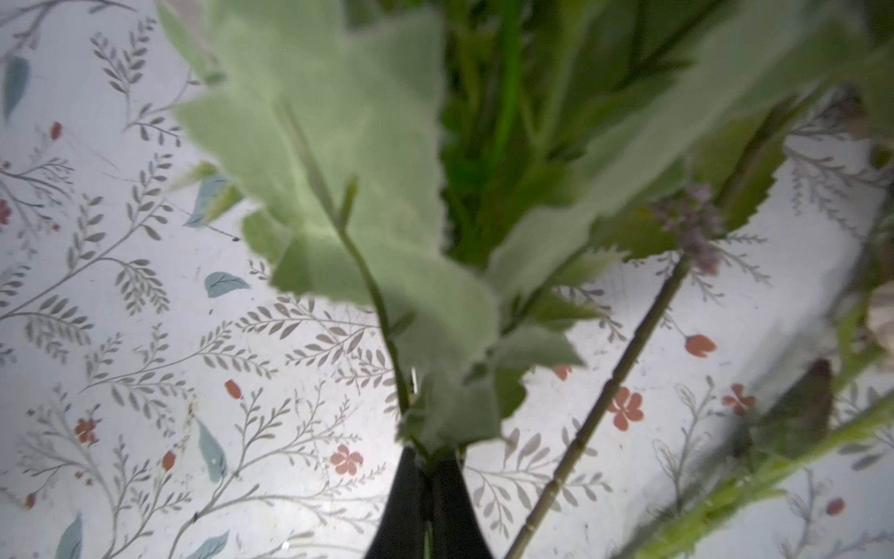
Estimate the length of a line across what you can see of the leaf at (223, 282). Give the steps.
True span ≈ 1.8 cm
Endpoints: (205, 287), (240, 278)
Apparent span = √((240 − 205)² + (287 − 278)²) = 36 px
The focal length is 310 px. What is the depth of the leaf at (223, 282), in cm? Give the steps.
Distance = focal length × true span ÷ apparent span = 310 × 1.8 ÷ 36 = 15.5 cm
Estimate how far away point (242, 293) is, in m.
0.151
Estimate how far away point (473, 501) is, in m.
0.144
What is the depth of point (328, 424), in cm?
14.9
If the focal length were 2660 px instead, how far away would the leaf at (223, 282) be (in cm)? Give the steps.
Distance = focal length × true span ÷ apparent span = 2660 × 1.8 ÷ 36 = 133.0 cm
